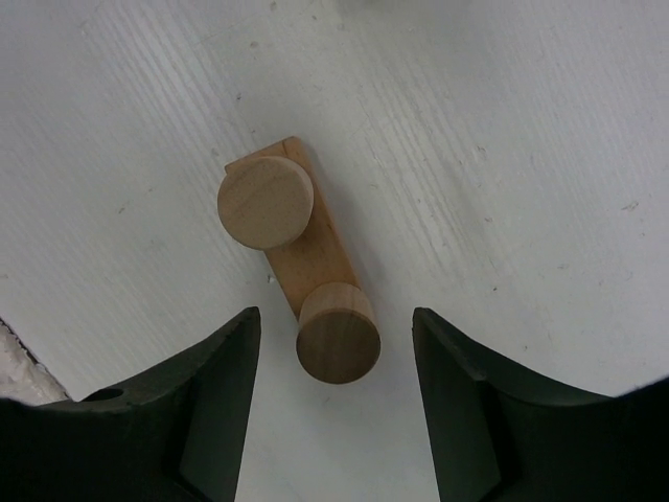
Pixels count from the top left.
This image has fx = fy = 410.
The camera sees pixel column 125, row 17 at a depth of 152 mm.
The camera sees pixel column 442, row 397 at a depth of 104 mm.
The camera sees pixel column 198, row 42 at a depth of 155 mm.
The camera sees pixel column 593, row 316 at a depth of 187 mm.
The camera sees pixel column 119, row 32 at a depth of 153 mm.
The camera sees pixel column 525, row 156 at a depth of 168 mm.
